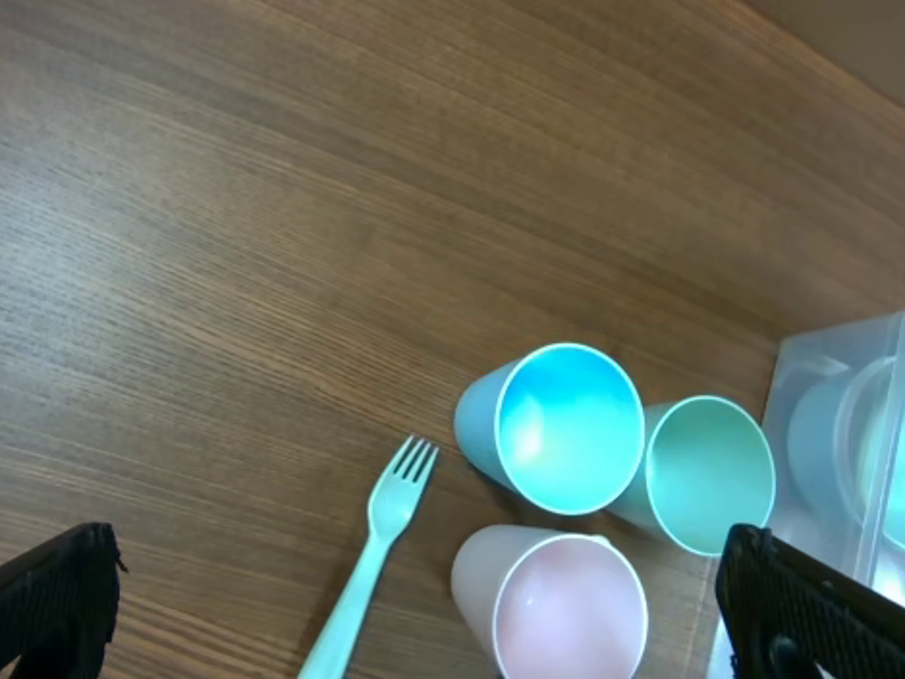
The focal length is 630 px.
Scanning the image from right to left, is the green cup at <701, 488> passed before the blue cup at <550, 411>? Yes
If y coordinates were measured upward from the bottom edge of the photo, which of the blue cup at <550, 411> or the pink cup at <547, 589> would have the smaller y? The pink cup
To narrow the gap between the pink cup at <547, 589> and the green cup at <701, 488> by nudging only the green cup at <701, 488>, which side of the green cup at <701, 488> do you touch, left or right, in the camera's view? Right
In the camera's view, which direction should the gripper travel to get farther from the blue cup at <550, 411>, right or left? Left
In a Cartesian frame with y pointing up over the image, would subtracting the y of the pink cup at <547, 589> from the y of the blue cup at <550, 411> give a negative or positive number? Positive
